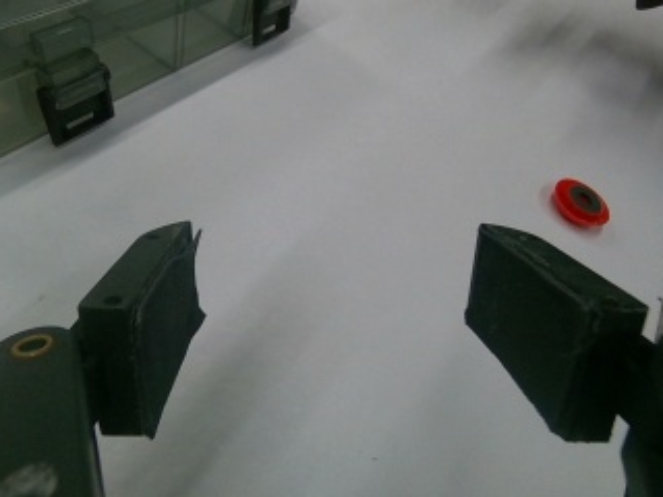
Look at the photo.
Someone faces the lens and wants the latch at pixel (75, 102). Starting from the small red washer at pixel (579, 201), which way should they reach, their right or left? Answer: Right
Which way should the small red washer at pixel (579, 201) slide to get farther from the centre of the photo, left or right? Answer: Right
